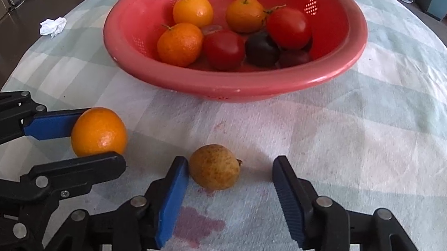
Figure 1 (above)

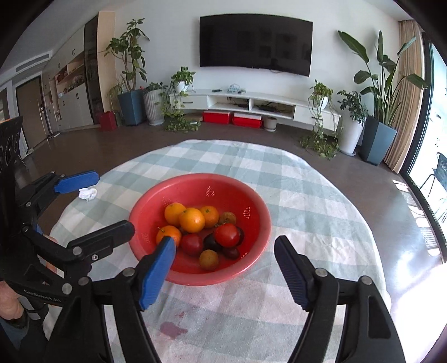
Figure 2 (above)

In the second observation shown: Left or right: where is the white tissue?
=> left
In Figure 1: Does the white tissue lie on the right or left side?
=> left
